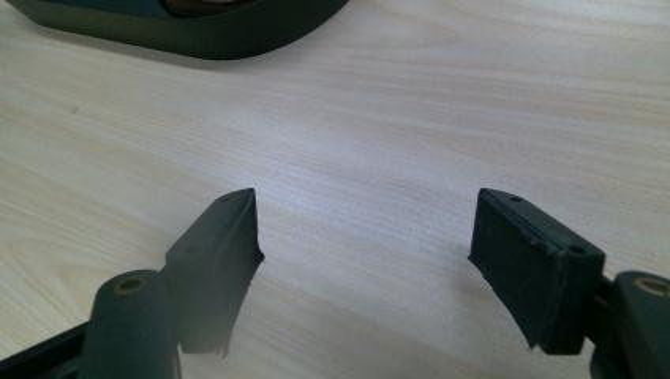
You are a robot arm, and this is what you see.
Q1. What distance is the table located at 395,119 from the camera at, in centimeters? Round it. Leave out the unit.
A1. 15

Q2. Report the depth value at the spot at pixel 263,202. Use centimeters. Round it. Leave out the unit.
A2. 15

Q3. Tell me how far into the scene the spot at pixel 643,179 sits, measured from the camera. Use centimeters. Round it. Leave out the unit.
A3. 12

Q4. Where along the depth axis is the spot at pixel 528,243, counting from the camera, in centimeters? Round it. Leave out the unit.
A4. 7

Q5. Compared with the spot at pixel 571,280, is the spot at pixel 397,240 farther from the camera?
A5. Yes.

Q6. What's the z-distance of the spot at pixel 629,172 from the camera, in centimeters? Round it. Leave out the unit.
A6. 12

